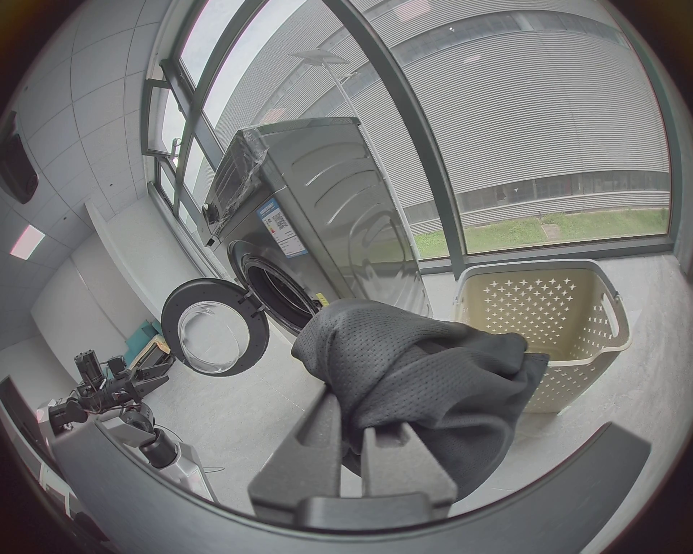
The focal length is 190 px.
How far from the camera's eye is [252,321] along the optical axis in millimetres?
691

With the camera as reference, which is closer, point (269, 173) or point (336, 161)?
point (269, 173)

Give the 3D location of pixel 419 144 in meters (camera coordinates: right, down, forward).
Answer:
(0.283, -0.517, 0.608)

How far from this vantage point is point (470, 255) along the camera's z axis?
3.035 ft

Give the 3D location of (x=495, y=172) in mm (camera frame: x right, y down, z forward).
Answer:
(656, -458, 625)

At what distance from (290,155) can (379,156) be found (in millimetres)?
684

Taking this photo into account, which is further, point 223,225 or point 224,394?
point 224,394

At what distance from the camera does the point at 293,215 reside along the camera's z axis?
290mm

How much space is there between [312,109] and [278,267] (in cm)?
93.1

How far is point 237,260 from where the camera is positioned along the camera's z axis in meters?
0.567

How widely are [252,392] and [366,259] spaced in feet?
3.475

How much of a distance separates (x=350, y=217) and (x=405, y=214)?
673mm

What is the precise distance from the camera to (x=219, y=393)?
1.025m

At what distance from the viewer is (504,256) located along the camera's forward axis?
782 millimetres

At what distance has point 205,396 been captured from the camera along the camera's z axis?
1053 mm

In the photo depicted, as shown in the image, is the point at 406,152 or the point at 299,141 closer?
the point at 299,141

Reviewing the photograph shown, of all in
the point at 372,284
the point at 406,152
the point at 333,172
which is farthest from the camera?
the point at 406,152

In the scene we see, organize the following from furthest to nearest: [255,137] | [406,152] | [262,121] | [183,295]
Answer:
[262,121], [406,152], [183,295], [255,137]

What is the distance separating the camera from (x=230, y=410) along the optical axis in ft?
2.811

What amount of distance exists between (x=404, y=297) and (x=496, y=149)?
758 millimetres

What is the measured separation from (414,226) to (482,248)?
394 millimetres

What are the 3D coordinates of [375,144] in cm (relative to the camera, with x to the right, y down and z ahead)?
(13.5, -62.4, 76.6)

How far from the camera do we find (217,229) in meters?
0.457
